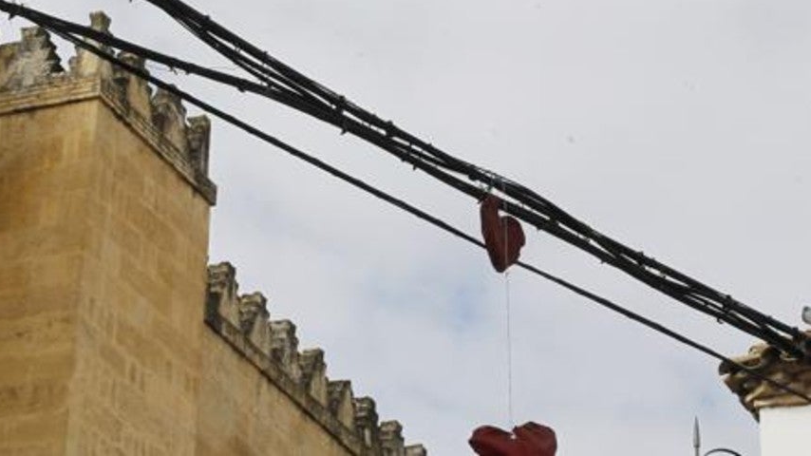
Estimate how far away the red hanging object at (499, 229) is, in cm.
1229.9
